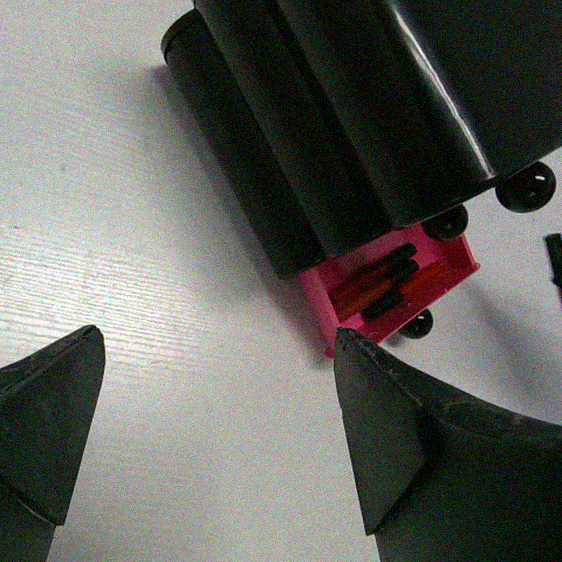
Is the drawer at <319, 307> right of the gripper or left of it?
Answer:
right
